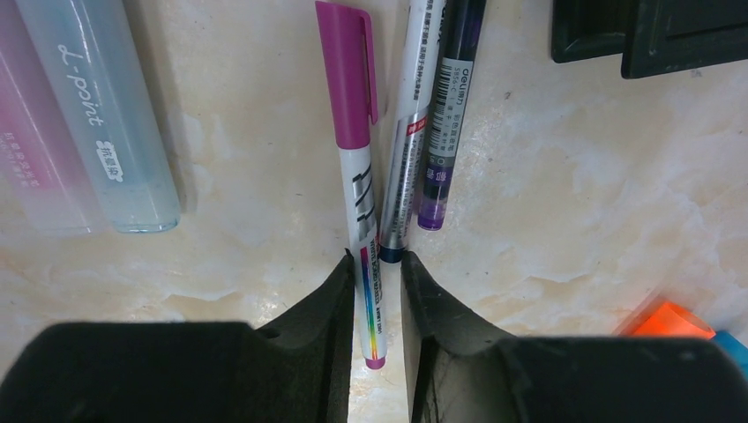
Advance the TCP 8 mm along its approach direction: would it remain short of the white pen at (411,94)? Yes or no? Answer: yes
